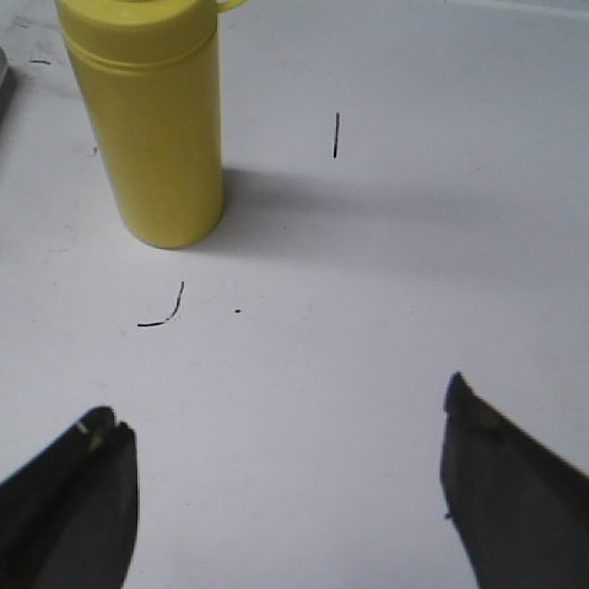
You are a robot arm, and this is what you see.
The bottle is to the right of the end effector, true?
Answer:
no
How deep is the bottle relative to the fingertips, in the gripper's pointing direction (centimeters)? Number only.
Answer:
14.5
